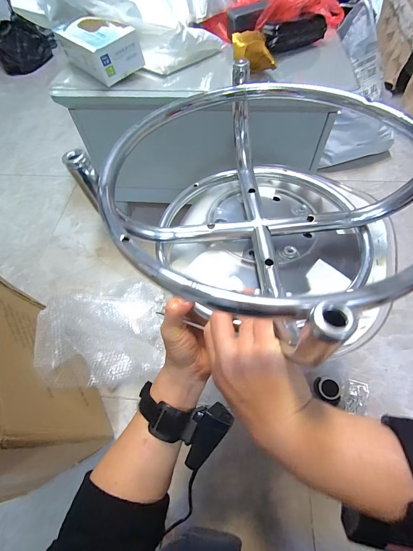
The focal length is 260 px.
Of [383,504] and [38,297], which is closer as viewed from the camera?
[383,504]

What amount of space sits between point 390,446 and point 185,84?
728 millimetres

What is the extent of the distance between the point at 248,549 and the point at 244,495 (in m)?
0.078

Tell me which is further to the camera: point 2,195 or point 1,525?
point 2,195

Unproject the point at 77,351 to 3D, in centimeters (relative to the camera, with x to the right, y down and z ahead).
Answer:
(-24.4, 14.3, 49.6)

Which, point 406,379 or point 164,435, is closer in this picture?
point 164,435

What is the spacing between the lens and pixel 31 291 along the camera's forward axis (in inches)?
31.57

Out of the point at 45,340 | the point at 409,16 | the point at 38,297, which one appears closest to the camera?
the point at 45,340

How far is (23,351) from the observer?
456 mm

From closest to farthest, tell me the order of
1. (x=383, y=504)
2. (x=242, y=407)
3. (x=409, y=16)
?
(x=383, y=504) → (x=242, y=407) → (x=409, y=16)

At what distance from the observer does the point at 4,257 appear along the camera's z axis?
899mm

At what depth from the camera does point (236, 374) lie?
20.4 centimetres

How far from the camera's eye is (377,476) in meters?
0.154

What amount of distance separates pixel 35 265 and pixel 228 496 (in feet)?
2.765

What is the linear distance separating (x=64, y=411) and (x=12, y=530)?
1.050ft

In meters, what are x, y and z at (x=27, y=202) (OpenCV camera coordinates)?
(-0.670, -0.273, 0.984)

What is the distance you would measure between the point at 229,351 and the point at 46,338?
1.362 feet

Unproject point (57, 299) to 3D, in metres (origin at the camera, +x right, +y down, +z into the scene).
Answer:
(-0.324, 0.051, 0.571)

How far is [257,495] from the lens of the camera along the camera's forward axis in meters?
0.540

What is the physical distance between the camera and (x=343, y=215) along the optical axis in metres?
0.302

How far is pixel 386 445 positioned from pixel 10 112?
2017mm

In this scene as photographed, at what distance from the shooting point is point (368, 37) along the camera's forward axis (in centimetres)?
73.8

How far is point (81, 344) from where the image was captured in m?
0.509
